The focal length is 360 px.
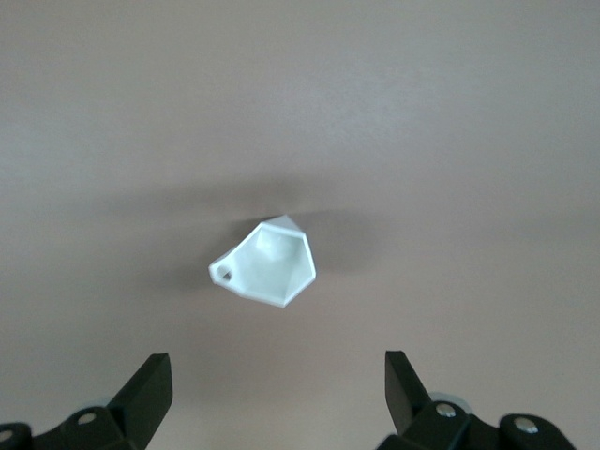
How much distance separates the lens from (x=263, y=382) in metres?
0.49

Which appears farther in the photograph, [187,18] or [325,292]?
[325,292]

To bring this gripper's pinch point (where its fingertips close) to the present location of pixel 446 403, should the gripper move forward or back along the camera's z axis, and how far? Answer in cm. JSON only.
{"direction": "back", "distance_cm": 5.7}

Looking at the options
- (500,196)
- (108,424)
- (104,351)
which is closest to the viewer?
(108,424)

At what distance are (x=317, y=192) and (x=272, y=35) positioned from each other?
0.594 ft

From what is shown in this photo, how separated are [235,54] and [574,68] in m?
0.37

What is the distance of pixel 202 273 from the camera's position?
0.46 meters

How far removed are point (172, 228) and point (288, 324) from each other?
19.0cm

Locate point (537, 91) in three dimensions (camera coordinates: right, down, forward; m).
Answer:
(0.264, -0.151, 0.402)

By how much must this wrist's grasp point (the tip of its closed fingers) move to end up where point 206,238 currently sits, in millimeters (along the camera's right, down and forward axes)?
(-108, -45, 286)

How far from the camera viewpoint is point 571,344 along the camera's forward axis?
47.0 centimetres

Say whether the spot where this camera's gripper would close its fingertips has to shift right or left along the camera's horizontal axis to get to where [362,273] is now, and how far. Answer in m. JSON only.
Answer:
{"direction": "right", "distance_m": 0.086}

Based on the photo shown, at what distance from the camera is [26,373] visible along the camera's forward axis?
1.573 ft

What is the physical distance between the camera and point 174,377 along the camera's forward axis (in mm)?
488

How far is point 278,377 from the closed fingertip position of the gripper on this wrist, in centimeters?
35.3

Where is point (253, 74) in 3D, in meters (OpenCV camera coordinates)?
(-0.054, -0.169, 0.402)

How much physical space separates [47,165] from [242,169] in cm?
23.0

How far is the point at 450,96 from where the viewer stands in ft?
1.33

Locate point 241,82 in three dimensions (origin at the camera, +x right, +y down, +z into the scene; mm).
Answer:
(-68, -161, 405)

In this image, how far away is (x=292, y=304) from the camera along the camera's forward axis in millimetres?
462

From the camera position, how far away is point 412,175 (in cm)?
43.1

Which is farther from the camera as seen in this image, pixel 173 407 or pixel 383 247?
pixel 173 407

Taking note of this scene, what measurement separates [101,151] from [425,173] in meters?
0.38

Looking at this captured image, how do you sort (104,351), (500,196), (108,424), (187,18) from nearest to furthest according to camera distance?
(108,424) → (187,18) → (500,196) → (104,351)

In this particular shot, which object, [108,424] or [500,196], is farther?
[500,196]

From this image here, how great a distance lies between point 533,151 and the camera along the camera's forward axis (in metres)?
0.42

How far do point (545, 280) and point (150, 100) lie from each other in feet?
1.72
